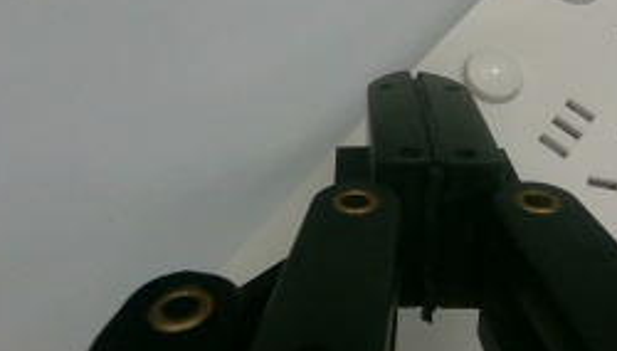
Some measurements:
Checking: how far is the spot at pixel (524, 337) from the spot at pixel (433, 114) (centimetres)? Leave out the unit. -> 4.3
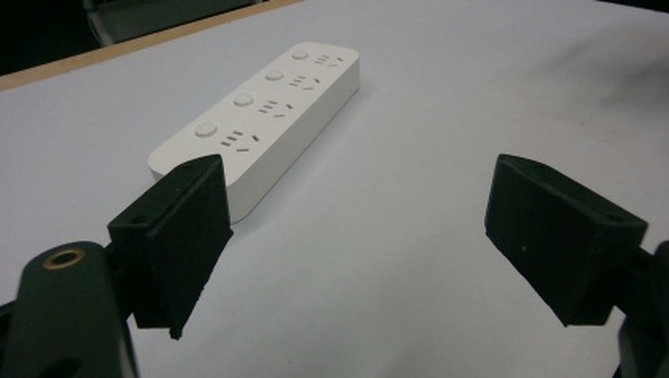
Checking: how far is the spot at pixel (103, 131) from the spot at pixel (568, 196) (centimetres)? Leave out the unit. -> 33.5
